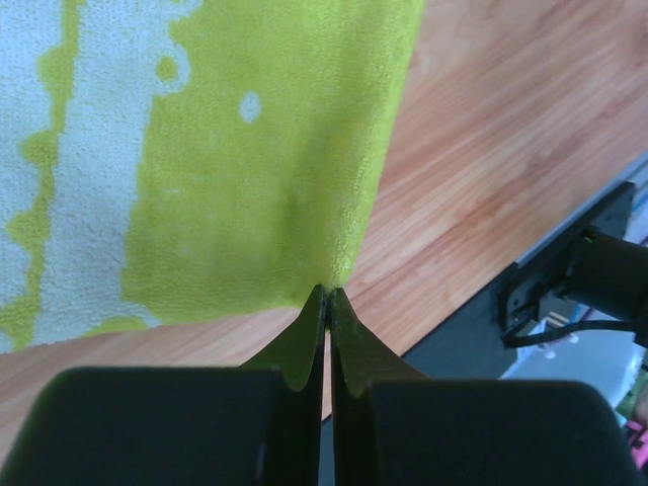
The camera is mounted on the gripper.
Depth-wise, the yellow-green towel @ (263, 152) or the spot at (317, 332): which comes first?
Should be the spot at (317, 332).
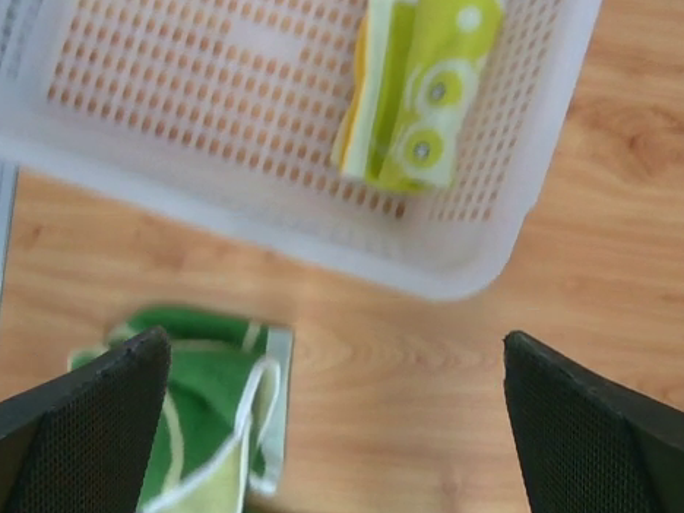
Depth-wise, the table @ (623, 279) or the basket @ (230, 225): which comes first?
Should be the basket.
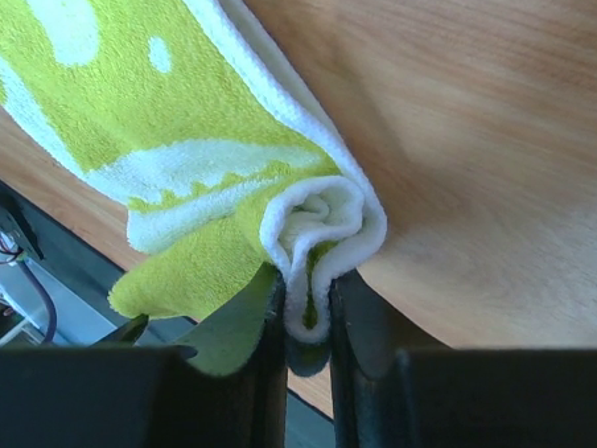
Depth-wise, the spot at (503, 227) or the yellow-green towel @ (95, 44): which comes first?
Should be the spot at (503, 227).
